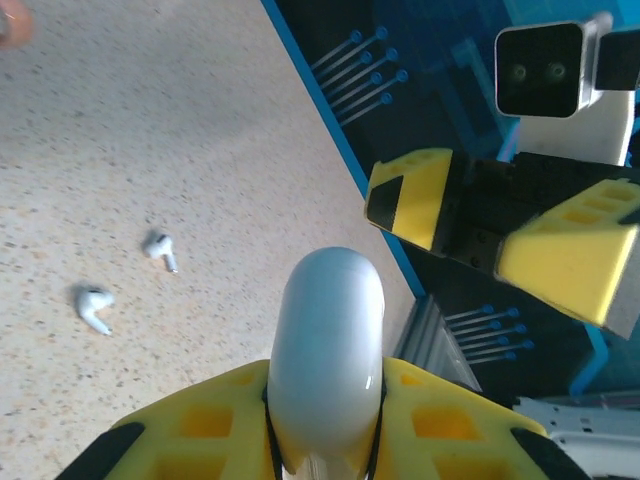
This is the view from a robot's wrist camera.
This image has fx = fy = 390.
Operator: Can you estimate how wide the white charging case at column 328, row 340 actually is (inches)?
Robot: 0.8 in.
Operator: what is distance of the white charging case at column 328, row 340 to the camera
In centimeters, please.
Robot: 6.5 cm.
